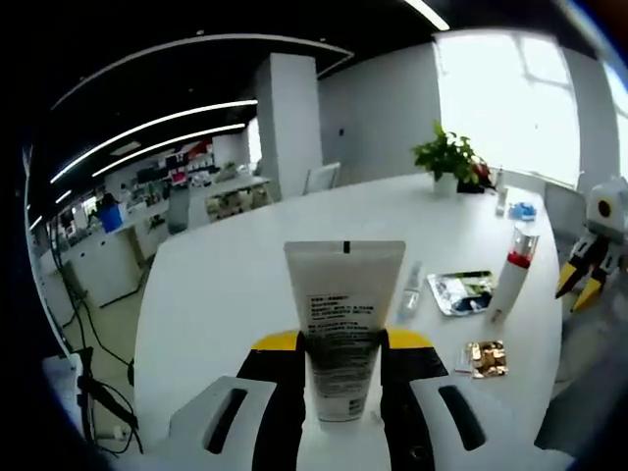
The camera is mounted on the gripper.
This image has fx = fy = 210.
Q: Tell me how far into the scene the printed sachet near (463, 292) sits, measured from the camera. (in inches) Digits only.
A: 12.7
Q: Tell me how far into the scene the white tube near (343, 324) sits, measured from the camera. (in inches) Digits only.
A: 3.6
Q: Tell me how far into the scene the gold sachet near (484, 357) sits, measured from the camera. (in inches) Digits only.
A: 7.8
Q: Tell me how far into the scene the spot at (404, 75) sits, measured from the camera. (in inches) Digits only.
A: 73.5
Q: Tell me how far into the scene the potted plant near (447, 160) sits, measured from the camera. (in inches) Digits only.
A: 33.8
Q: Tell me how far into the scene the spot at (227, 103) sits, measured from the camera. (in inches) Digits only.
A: 127.1
